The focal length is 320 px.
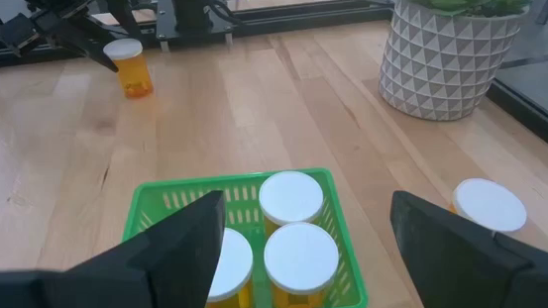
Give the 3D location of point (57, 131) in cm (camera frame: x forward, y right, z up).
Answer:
(38.8, -25.8, 2.7)

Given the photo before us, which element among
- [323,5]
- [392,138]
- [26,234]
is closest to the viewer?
[26,234]

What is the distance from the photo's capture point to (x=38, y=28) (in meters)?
0.352

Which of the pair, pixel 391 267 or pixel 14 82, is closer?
pixel 391 267

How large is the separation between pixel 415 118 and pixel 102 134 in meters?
0.378

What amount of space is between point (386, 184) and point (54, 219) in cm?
31.5

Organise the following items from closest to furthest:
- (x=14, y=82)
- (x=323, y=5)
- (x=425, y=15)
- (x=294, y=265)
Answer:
1. (x=294, y=265)
2. (x=425, y=15)
3. (x=14, y=82)
4. (x=323, y=5)

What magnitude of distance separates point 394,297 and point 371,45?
0.422 metres

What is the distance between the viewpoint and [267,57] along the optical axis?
0.508 m

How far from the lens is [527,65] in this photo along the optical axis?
2359 mm

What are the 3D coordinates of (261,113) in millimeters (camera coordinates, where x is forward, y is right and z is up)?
(405, -16, 51)

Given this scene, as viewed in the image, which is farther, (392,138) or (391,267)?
(392,138)

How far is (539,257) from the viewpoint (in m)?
0.062

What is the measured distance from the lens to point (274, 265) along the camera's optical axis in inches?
7.33

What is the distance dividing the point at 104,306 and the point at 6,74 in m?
0.597

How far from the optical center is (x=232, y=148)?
0.361 metres

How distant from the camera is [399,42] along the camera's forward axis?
0.360m

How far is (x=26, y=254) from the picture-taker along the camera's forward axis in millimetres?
271

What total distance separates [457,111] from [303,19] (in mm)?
323

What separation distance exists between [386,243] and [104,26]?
1.711 feet

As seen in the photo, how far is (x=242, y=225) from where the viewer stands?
0.927ft

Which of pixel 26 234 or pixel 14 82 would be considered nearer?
pixel 26 234

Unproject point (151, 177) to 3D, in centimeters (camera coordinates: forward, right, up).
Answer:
(33.1, -12.5, -2.4)
